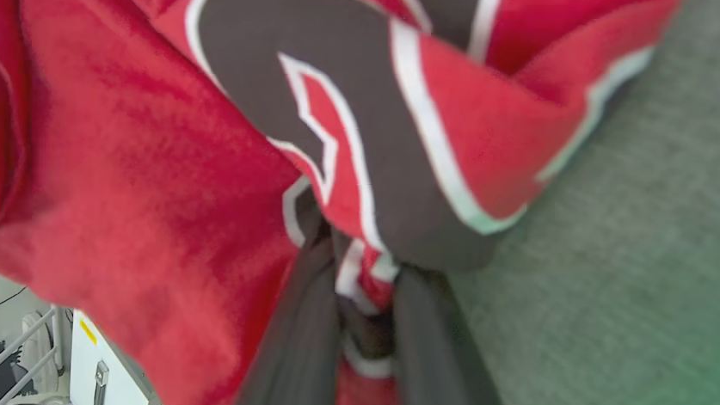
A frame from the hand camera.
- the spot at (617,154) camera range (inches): 2.3
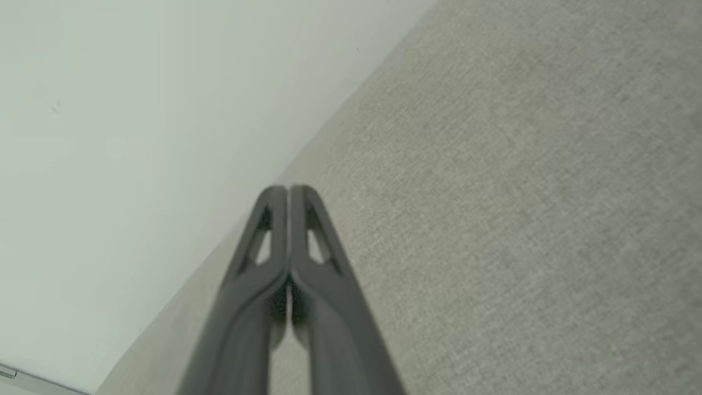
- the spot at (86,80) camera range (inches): 23.9
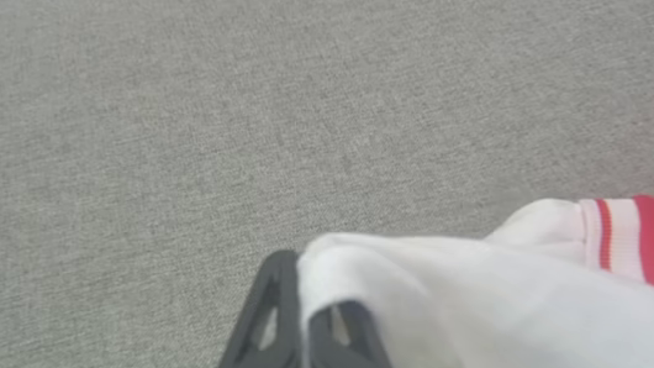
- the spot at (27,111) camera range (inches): 10.2
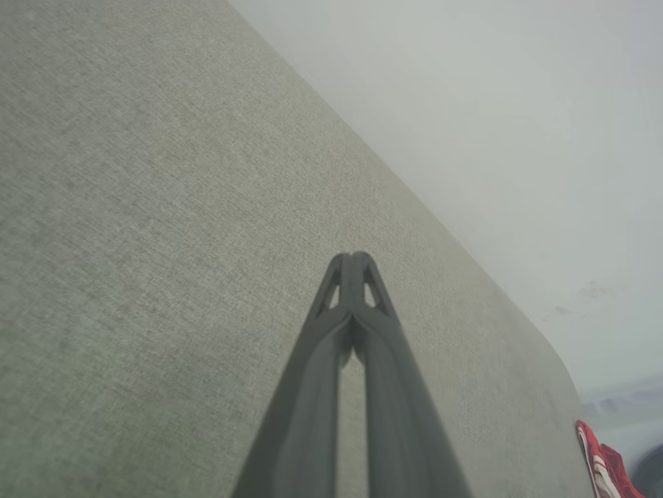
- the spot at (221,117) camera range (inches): 9.8
